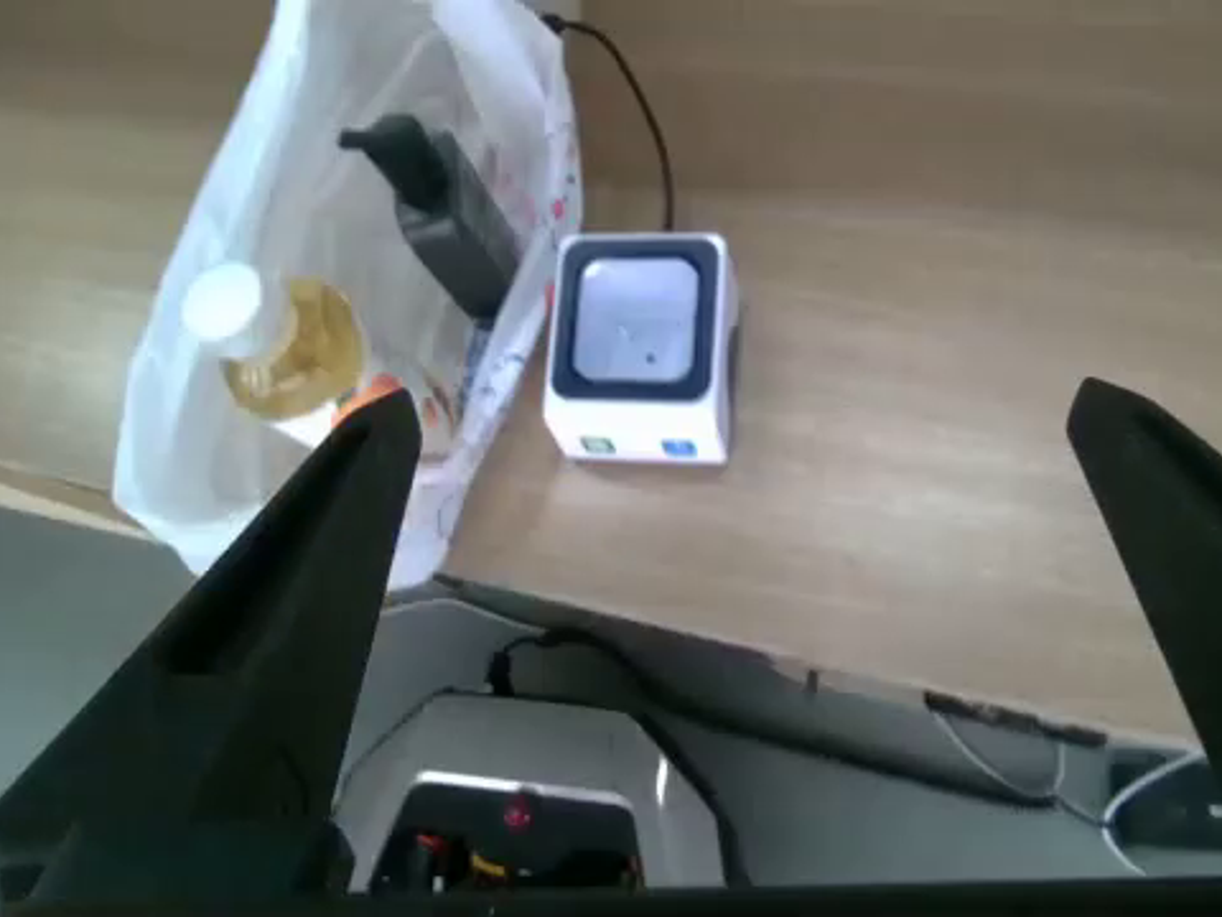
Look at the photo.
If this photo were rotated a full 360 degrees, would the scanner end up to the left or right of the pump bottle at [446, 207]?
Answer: Right.
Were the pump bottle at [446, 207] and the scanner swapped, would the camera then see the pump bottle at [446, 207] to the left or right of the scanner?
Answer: Right.
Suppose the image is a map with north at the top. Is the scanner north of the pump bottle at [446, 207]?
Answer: No.
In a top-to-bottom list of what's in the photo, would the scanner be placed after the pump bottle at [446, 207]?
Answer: Yes.
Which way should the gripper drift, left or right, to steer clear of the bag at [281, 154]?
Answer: Right.
